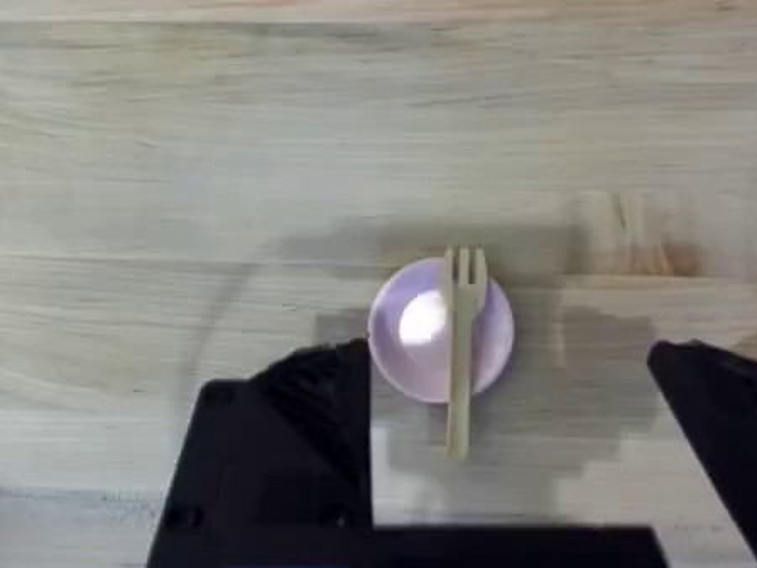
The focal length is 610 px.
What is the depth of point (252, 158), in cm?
35.5
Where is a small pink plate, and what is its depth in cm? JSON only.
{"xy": [408, 315], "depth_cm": 34.5}
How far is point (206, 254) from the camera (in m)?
0.357
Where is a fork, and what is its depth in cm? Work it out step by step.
Pixel: (465, 278)
Endpoints: (464, 247), (464, 457)
Apparent size = 457 − 247 = 210 px
Actual size ≈ 11.6 cm
Depth = focal length × actual size / apparent size = 610 × 11.6 / 210 = 33.7 cm
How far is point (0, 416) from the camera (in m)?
0.367
